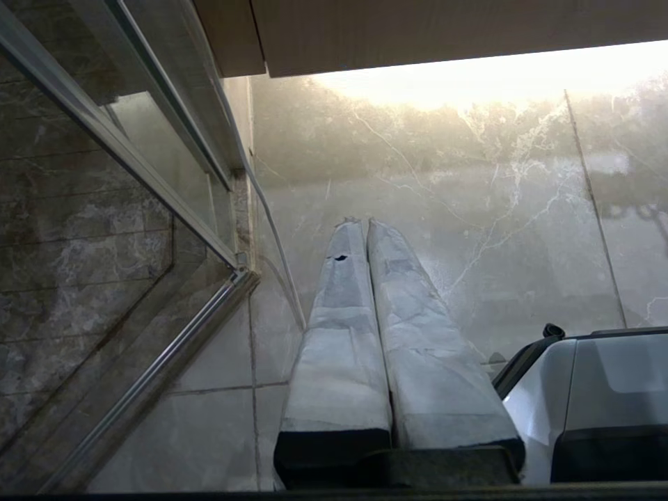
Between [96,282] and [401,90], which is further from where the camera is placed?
[401,90]

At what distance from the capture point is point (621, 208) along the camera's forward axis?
0.639 metres

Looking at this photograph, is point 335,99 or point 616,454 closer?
point 616,454

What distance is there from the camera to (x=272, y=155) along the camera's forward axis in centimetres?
65.9

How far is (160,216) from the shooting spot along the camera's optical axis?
23.92 inches

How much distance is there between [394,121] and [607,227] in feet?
1.099

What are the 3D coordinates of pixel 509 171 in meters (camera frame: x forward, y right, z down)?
(0.652, 0.248, -0.114)

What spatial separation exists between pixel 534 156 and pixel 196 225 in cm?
49.7

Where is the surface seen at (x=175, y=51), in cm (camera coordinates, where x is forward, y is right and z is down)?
(39.3, -14.3, -17.6)

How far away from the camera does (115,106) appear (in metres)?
0.286

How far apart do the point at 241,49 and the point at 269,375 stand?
38.0 centimetres

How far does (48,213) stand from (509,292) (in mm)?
627

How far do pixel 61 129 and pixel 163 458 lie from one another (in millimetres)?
470

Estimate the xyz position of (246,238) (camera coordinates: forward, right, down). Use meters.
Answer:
(0.594, -0.120, -0.017)

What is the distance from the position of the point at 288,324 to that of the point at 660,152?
1.935 feet

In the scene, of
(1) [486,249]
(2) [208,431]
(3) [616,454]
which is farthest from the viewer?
(1) [486,249]

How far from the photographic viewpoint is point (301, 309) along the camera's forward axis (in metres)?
0.594

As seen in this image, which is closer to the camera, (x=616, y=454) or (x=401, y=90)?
(x=616, y=454)

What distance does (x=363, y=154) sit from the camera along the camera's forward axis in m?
0.660

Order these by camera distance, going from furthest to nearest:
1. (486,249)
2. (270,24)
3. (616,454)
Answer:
(486,249), (270,24), (616,454)

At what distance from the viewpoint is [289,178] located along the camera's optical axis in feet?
2.130

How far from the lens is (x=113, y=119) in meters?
0.275

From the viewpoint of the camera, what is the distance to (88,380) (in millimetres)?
529
